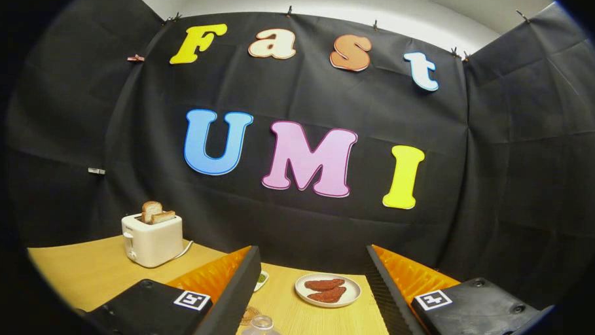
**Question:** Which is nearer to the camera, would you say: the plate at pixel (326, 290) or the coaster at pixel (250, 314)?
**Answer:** coaster

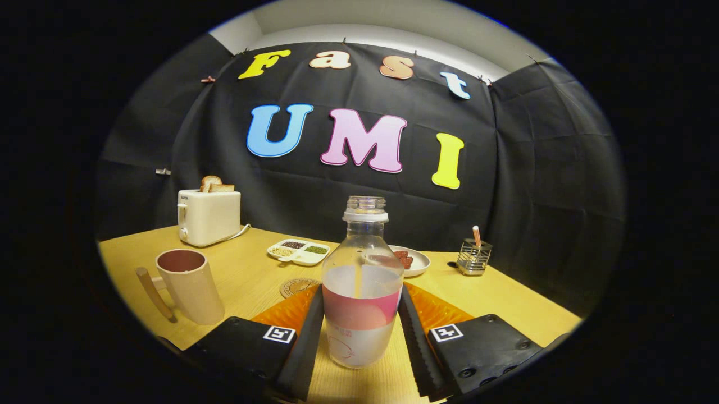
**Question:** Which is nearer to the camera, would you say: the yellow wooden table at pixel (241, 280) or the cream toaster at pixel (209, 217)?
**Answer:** yellow wooden table

